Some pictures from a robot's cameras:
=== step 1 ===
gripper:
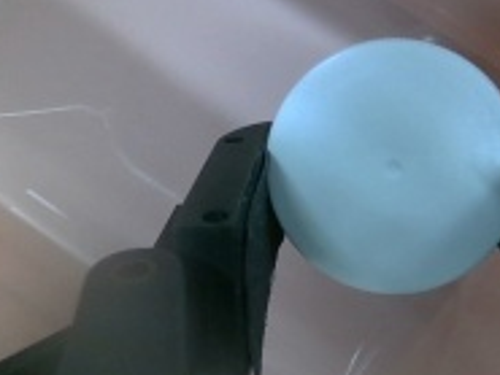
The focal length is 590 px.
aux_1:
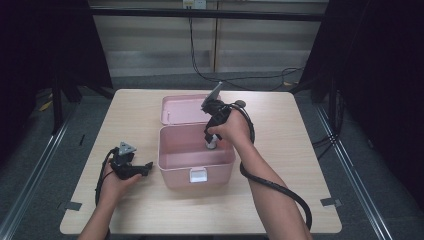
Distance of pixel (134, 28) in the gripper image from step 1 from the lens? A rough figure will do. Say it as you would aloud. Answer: Two hundred thirteen millimetres
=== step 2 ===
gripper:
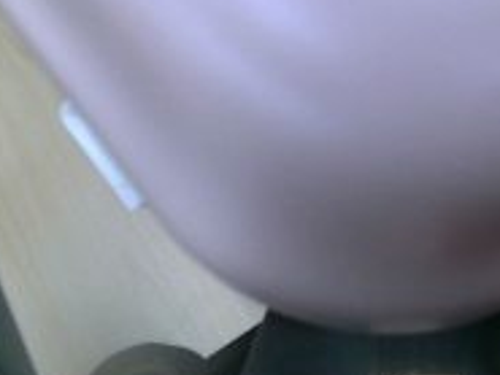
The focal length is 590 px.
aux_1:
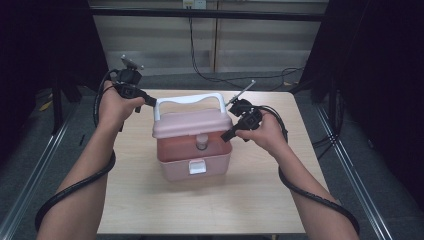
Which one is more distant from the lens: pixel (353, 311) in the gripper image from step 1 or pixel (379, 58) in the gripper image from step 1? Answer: Pixel (353, 311) in the gripper image from step 1
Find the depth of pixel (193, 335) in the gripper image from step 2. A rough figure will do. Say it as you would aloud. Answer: Two hundred ninety-one millimetres
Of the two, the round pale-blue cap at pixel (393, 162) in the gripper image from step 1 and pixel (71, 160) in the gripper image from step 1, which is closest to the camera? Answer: The round pale-blue cap at pixel (393, 162) in the gripper image from step 1
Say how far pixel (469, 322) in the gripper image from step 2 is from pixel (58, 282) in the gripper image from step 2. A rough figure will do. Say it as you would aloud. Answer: Two hundred eighty-one millimetres
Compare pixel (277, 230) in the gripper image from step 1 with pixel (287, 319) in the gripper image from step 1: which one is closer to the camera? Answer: Pixel (277, 230) in the gripper image from step 1
